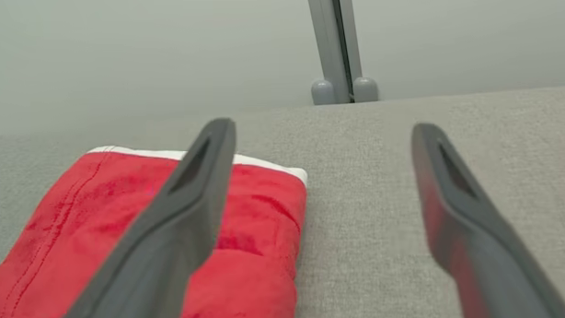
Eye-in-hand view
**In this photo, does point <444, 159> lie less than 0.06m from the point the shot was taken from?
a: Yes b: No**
b

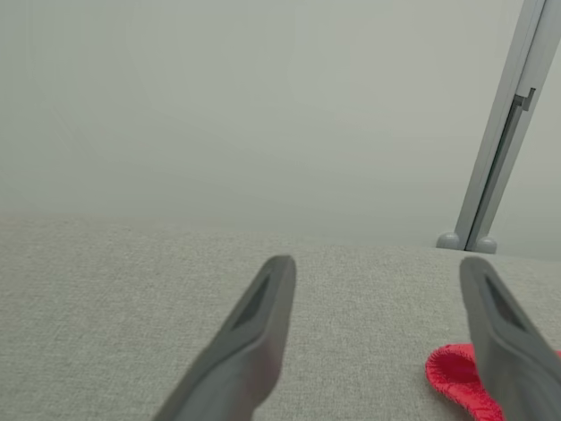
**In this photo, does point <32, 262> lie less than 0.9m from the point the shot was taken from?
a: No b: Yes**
b

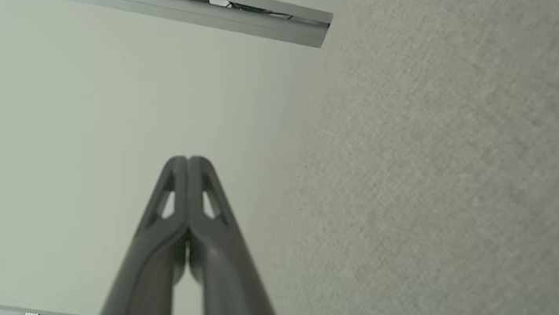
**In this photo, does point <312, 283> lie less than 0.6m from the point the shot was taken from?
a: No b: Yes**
b

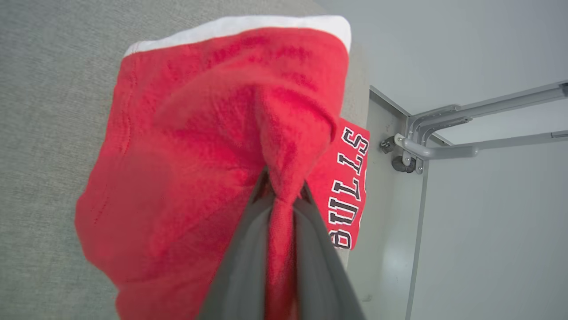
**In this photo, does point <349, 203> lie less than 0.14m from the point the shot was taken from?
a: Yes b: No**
b

